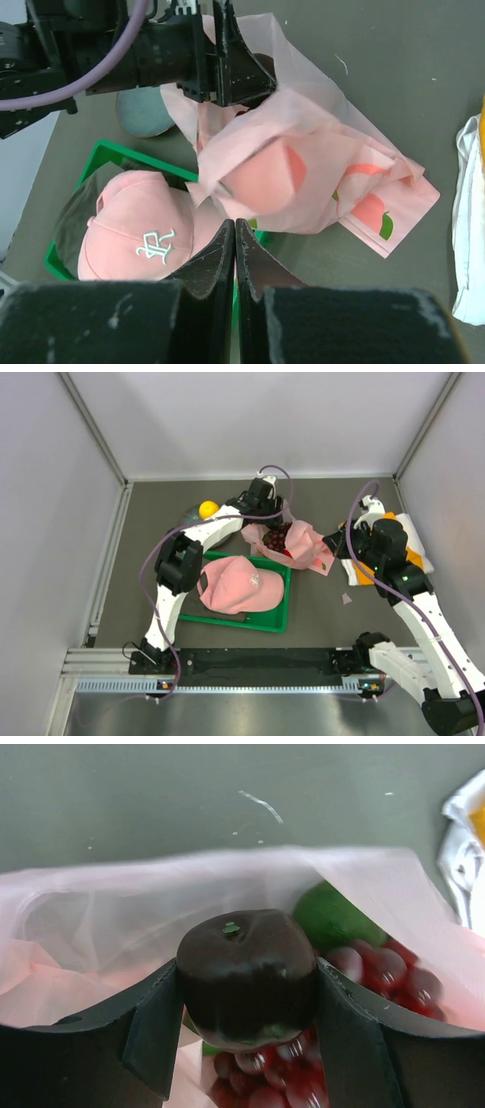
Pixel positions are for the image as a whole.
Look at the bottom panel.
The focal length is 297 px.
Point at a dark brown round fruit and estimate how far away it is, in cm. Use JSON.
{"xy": [245, 975], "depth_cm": 10.9}
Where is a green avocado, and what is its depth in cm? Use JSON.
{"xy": [329, 917], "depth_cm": 18.0}
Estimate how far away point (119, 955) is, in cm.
20.9
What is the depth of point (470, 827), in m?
0.26
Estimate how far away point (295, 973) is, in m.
0.11
